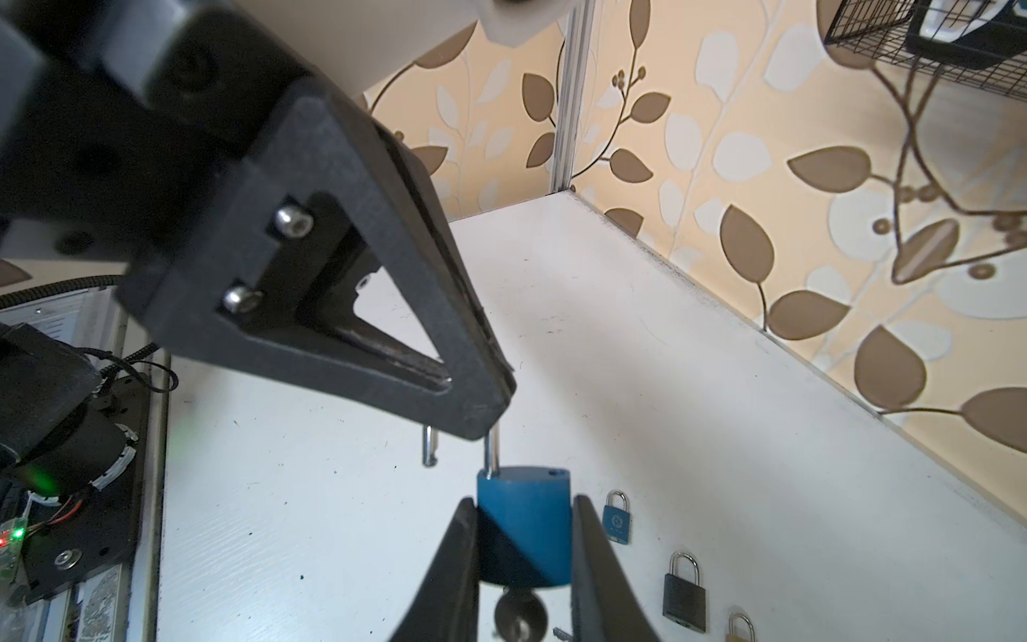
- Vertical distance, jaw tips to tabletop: 10.3 in
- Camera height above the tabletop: 14.3 in
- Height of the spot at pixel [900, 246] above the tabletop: 6.5 in
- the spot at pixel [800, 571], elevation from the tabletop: 0.0 in
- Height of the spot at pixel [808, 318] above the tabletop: 1.4 in
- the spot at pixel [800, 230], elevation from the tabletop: 5.2 in
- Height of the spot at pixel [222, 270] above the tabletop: 12.3 in
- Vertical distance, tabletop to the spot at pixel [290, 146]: 13.1 in
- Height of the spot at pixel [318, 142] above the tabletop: 13.1 in
